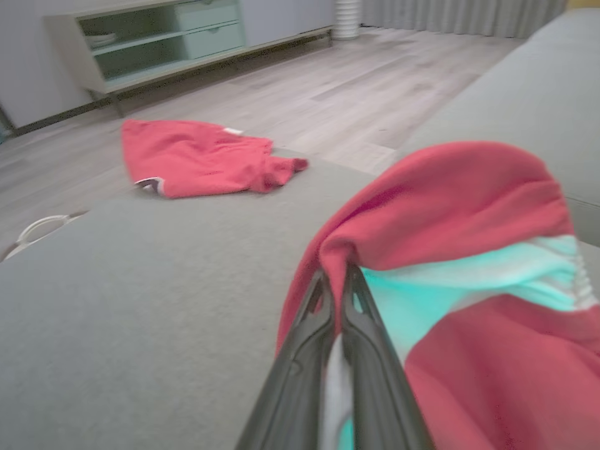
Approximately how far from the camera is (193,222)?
354 millimetres

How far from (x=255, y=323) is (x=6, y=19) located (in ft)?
7.624

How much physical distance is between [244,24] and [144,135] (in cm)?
213.2

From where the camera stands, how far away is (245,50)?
2.313 meters

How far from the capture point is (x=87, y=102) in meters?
2.080

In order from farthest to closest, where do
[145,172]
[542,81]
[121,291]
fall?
[542,81]
[145,172]
[121,291]

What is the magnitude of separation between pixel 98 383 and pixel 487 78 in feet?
3.073

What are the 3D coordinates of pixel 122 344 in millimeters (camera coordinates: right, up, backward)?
(-135, -91, -241)

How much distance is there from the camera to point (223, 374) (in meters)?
0.205

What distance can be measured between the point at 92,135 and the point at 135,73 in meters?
0.483

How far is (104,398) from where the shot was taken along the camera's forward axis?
8.25 inches

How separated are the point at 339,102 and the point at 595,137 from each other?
143.7cm

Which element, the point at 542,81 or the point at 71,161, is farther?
the point at 71,161

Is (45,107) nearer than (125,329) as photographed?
No

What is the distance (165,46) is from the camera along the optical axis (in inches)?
82.50

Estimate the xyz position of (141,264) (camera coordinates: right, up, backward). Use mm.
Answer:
(-151, -38, -310)

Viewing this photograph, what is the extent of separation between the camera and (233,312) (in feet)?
0.799

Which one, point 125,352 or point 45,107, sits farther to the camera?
point 45,107

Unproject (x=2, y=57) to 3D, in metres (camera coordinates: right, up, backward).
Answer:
(-1.531, 0.860, -1.723)

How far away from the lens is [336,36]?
3.118 metres

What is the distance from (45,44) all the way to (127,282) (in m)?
2.226

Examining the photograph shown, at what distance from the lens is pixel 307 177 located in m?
0.411

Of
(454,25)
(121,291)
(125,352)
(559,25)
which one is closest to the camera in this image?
(125,352)
